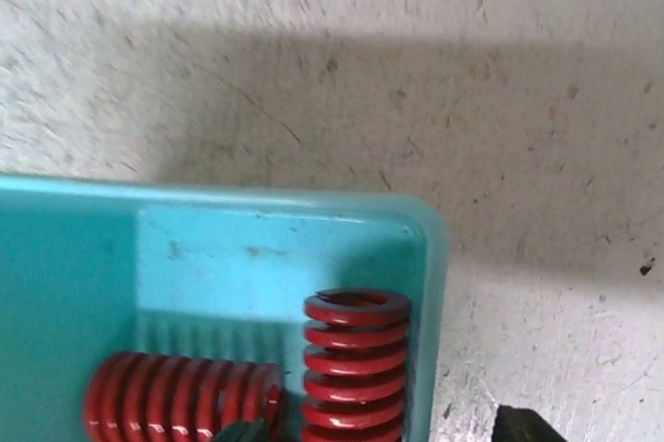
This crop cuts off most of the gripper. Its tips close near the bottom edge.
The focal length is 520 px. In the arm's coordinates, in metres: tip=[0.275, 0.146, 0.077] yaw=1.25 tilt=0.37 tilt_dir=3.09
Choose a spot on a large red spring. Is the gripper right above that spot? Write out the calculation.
Large red spring: at (358, 331)
Where the gripper would land: (389, 368)
Gap right in the image ≈ -0.008 m
Gap up in the image ≈ 0.010 m
Image right, in the arm's axes = (cos(yaw), sin(yaw)) = (cos(1.25), sin(1.25)) = (0.315, 0.949)
Image up, in the arm's axes = (-sin(yaw), cos(yaw)) = (-0.949, 0.315)
Move = gap right * image right + gap up * image up = -0.008 * (0.315, 0.949) + 0.010 * (-0.949, 0.315) = (-0.012, -0.004) m
New position = tip + move = (0.275, 0.146) + (-0.012, -0.004) = (0.263, 0.142) m
Distance to move = sqrt((-0.012)^2 + (-0.004)^2) = 0.013 m
Lined up (within 0.02 m)? 0.013 < 0.02, so yes
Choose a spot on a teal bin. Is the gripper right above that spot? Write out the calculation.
Teal bin: at (68, 273)
Where the gripper would land: (389, 368)
Gap right in the image ≈ -0.088 m
Gap up in the image ≈ 0.024 m
Image right, in the arm's axes = (cos(yaw), sin(yaw)) = (cos(1.25), sin(1.25)) = (0.315, 0.949)
Image up, in the arm's axes = (-sin(yaw), cos(yaw)) = (-0.949, 0.315)
Move = gap right * image right + gap up * image up = -0.088 * (0.315, 0.949) + 0.024 * (-0.949, 0.315) = (-0.050, -0.076) m
New position = tip + move = (0.275, 0.146) + (-0.050, -0.076) = (0.225, 0.070) m
Distance to move = sqrt((-0.050)^2 + (-0.076)^2) = 0.091 m
Lined up (within 0.02 m)? 0.091 >= 0.02, so no
